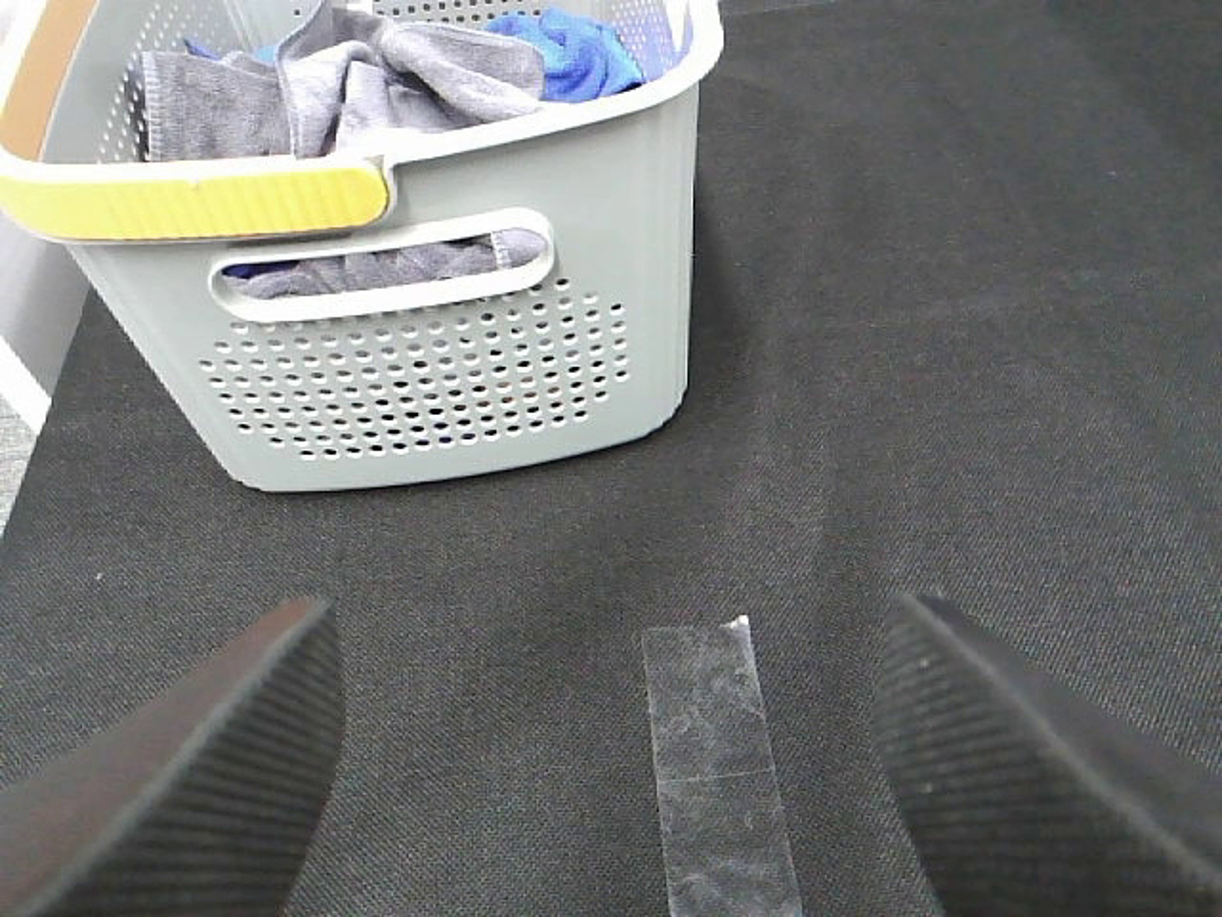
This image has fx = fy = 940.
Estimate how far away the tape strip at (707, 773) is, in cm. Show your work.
True size ~ 4.4 cm
Opposite edges: (655, 780), (774, 765)
Apparent size = sqrt((774 - 655)**2 + (780 - 765)**2) = 120 px
Distance = focal length * true size / apparent size = 940 * 4.4 / 120 = 34.5 cm
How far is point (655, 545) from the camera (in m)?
0.412
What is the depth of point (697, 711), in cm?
36.3
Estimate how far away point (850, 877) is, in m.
0.323
